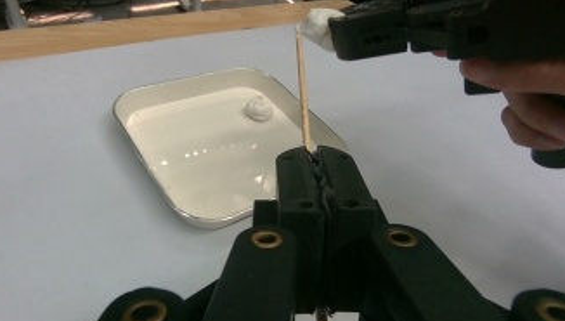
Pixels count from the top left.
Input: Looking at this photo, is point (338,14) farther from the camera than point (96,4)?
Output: nope
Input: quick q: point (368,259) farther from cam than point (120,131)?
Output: nope
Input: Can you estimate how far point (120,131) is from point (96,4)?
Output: 1.784 m
